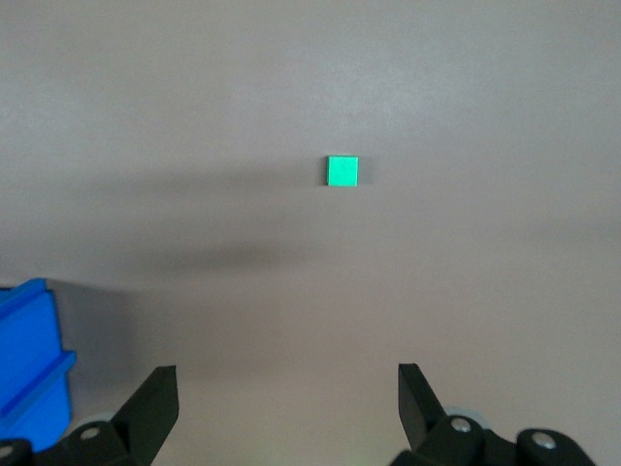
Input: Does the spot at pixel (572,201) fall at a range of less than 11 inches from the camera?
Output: no
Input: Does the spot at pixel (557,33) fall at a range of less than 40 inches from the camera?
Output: yes
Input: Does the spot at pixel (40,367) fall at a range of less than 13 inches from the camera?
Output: no
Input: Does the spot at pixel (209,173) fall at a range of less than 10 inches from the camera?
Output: no
